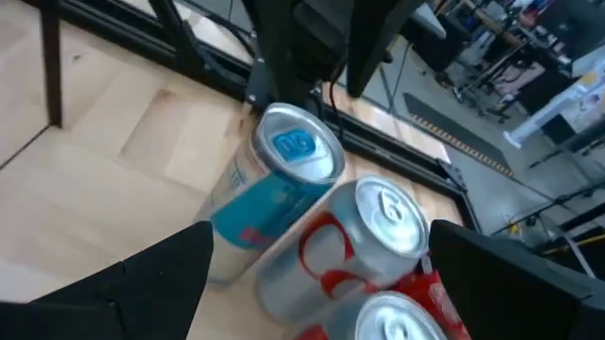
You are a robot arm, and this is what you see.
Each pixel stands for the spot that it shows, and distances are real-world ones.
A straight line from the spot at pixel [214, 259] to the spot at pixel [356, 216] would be 9.3cm long.
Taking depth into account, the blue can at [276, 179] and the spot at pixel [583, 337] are 11.8cm apart.
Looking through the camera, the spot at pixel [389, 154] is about 55.9cm away.
